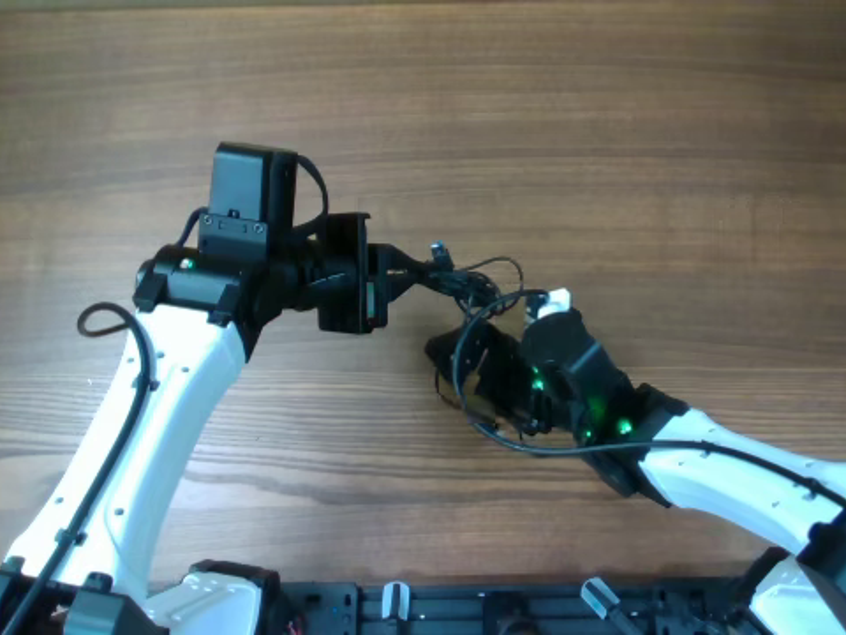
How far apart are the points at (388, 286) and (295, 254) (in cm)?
8.7
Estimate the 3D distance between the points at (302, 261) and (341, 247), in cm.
4.4
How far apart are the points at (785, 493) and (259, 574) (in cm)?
44.5
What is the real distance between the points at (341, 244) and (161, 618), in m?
0.309
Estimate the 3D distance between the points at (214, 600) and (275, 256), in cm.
26.4
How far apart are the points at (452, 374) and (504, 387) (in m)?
0.053
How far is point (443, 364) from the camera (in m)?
0.773
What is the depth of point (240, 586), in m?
0.660
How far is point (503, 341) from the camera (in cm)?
75.6
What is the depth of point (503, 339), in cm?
75.7
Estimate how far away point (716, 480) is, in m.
0.547
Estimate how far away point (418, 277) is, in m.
0.721
